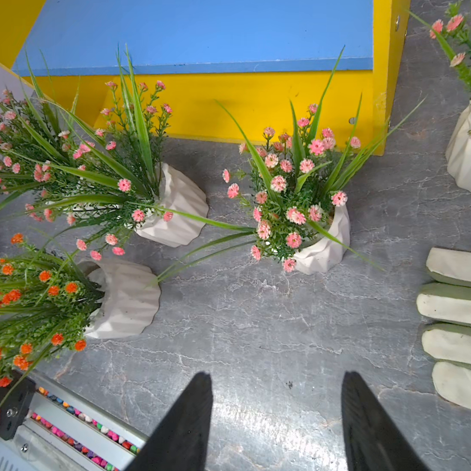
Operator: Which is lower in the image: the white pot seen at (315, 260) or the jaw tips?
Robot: The jaw tips.
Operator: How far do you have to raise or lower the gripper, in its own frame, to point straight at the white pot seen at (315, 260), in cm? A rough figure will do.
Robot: Down by 6 centimeters.
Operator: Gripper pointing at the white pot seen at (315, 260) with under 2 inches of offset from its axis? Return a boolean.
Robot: False
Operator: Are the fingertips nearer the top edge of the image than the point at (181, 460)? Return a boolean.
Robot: True.
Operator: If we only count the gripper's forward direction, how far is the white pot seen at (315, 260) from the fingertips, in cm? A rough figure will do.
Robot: About 17 centimeters.
